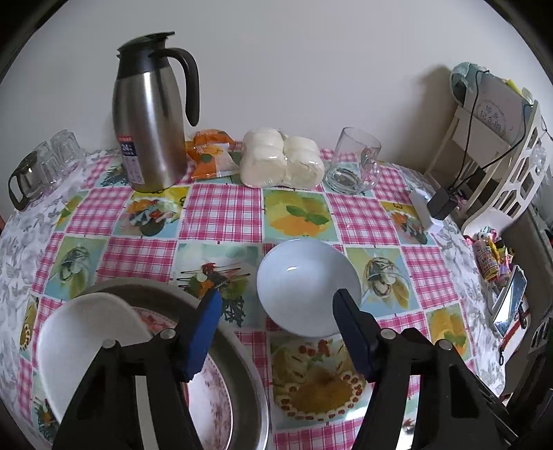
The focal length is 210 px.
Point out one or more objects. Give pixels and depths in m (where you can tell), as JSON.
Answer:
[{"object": "loose white bowl", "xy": [308, 287], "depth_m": 0.253}, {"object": "steel pan", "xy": [249, 391], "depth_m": 0.142}, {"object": "floral plate", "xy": [211, 398], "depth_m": 0.144}, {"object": "glass mug", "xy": [356, 166]}, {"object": "steel thermos", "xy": [152, 114], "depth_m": 0.239}, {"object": "tabletop", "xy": [221, 211], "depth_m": 0.324}]

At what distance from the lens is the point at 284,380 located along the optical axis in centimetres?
19.5

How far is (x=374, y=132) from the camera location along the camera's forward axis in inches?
19.34

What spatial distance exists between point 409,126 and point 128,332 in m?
0.720

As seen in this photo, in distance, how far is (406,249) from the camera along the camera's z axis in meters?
0.337

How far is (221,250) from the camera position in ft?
0.933

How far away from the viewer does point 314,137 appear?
499 millimetres

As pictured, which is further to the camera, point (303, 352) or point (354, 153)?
point (354, 153)

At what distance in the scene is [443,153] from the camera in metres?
0.509

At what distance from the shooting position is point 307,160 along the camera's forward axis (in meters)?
0.335

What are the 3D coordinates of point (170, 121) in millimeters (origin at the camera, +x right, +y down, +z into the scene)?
(-168, -185, 271)

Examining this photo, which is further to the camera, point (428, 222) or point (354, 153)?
point (428, 222)

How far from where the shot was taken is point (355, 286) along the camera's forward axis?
0.222 metres

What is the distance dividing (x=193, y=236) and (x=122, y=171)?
268mm

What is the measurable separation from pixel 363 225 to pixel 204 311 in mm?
326

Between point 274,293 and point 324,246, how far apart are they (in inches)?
3.16

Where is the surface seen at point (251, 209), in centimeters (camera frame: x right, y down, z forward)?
(-3.9, -4.6, 33.4)

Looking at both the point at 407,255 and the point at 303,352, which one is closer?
the point at 303,352
